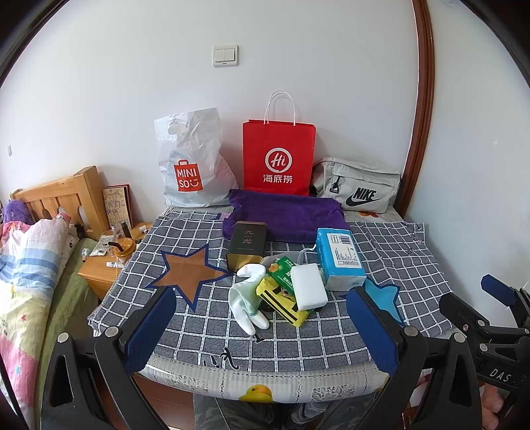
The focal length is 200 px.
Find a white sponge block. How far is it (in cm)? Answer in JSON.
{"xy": [310, 286], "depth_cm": 34.6}
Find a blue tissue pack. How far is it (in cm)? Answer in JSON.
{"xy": [339, 258], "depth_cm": 42.1}
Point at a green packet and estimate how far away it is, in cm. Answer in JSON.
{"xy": [282, 269], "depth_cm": 41.0}
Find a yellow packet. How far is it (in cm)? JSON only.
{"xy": [282, 302], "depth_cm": 34.4}
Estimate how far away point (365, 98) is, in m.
0.589
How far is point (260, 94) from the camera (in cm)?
60.3
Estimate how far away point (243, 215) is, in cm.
62.3
